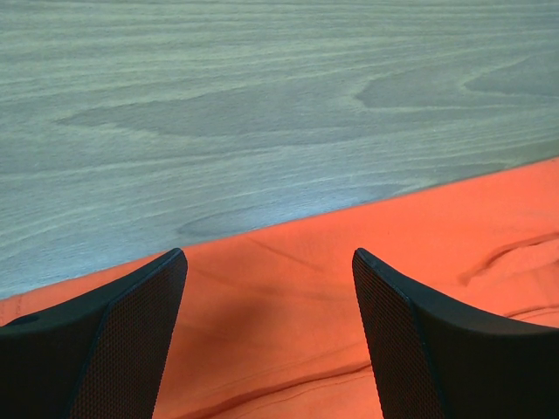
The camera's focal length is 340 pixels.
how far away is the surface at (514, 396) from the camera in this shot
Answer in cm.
5.2 centimetres
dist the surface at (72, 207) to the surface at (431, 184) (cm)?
23.4 centimetres
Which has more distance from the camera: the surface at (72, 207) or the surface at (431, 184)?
the surface at (431, 184)
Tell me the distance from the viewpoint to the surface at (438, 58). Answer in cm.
28.1 centimetres
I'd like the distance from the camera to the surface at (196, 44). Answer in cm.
21.9 centimetres
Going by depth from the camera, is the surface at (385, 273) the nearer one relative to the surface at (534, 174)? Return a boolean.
true
